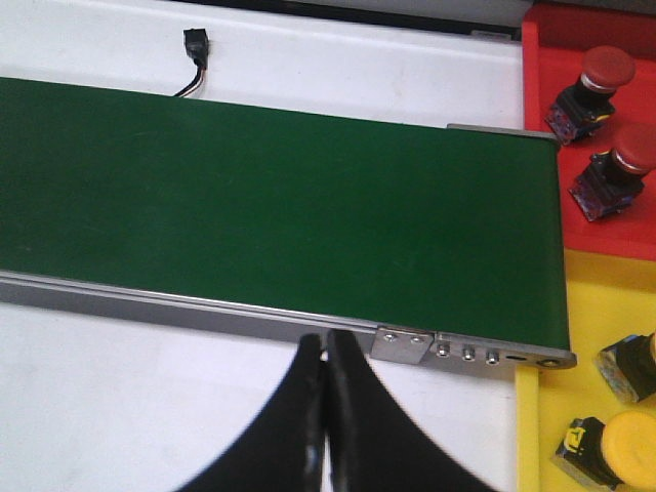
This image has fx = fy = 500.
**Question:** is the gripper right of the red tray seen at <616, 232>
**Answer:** No

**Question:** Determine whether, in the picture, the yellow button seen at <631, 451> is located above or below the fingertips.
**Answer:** Below

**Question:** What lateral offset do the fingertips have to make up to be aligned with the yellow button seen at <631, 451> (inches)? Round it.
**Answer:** Right by 6 in

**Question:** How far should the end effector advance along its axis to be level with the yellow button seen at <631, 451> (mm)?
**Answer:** Around 104 mm

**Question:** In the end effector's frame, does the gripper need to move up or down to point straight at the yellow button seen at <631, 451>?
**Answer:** Down

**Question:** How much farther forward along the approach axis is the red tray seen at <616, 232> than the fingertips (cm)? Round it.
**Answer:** Around 27 cm

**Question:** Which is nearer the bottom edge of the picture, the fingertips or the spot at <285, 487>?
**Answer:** The spot at <285, 487>

